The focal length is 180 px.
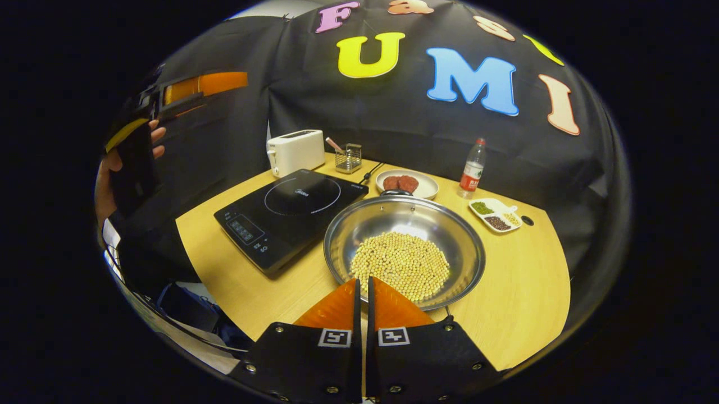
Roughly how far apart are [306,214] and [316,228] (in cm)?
5.2

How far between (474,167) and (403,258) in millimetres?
412

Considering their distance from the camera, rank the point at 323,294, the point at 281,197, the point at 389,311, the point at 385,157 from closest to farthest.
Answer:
the point at 389,311
the point at 323,294
the point at 281,197
the point at 385,157

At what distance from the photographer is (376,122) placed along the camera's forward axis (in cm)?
69.3

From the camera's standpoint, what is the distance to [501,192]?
558mm

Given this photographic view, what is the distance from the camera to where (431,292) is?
235 mm

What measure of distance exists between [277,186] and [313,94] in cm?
63.5

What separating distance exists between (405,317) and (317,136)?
684 millimetres

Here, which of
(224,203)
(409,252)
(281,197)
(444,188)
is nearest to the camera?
(409,252)

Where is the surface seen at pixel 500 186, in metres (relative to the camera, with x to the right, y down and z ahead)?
(0.550, -0.092, 0.550)

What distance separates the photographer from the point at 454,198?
0.542m

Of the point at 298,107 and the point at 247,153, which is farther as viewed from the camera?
the point at 247,153

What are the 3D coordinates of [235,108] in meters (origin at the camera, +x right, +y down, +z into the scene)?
(-0.799, -0.710, 0.771)

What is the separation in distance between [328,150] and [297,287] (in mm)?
812

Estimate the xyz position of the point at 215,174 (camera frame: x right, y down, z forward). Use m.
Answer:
(-0.985, -0.246, 0.915)

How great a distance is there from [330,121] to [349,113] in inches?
4.54

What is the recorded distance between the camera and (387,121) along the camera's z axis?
0.666m

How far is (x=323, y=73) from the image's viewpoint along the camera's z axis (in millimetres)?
630

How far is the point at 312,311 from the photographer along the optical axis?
0.090m

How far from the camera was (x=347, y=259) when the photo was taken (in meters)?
0.297

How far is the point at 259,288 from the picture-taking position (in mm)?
241

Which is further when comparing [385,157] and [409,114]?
[385,157]

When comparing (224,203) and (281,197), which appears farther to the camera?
(224,203)
